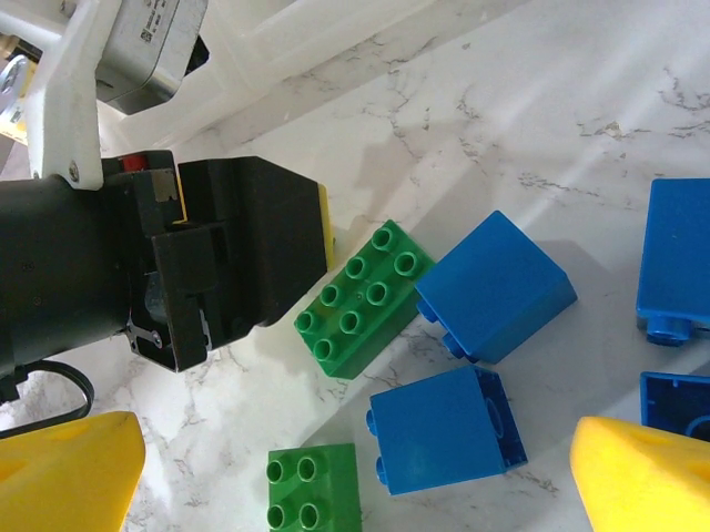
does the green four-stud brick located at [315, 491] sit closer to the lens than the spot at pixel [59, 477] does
no
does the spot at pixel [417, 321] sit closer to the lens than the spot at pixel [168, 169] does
no
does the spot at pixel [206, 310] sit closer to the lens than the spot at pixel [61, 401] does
yes
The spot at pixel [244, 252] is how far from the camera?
15.3 centimetres
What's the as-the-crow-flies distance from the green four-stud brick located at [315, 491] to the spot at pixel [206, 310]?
8.2 centimetres
